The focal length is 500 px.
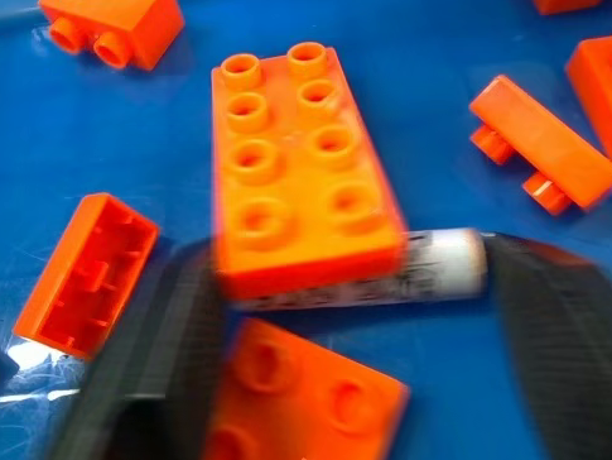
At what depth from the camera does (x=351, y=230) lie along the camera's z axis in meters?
0.09

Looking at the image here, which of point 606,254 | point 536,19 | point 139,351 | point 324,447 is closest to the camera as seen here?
point 139,351

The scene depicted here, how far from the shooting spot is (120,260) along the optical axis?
0.361 feet

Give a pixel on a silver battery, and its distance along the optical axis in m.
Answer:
[439,269], 0.098 m

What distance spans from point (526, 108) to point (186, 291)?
0.09 metres

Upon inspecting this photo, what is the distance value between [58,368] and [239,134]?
6.6 cm

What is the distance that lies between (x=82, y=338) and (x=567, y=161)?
11.0 centimetres

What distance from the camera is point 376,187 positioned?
0.09m

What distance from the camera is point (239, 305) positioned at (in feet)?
0.32

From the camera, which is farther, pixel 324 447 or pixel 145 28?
pixel 145 28

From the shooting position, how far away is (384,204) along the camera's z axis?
92 mm

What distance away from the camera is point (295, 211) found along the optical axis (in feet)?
0.30

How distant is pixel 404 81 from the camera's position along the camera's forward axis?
133 mm

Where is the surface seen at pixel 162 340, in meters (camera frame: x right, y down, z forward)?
(-0.020, 0.015, 0.068)

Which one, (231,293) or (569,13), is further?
(569,13)

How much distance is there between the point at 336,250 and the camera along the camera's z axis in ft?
0.29

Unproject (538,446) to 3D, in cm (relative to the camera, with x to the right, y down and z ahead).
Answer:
(4.2, 3.9, 9.3)

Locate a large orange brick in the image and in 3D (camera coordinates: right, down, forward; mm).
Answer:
[304,167], at (0, -12, 98)

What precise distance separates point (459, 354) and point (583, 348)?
0.03 metres
